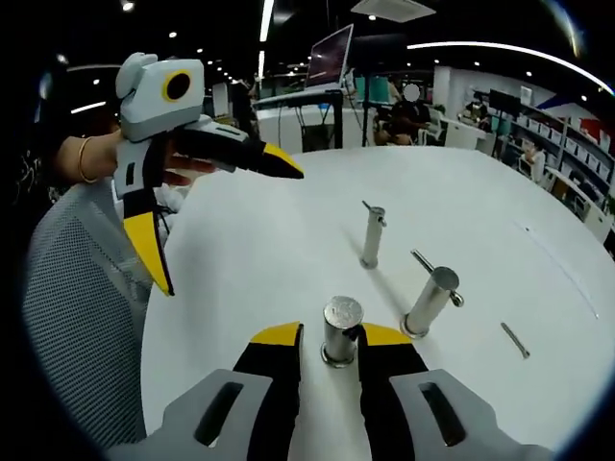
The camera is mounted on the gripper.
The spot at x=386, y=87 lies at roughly 1352 millimetres from the camera.
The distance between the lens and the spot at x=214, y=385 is 50 millimetres.
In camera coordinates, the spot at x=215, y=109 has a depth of 3913 millimetres.
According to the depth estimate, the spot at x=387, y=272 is 191 millimetres from the camera.
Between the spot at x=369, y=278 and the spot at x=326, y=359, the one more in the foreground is the spot at x=326, y=359.
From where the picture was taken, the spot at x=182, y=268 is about 200 millimetres away.
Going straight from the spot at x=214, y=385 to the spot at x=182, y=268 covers 197 millimetres.
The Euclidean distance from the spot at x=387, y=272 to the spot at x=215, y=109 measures 5612 millimetres.
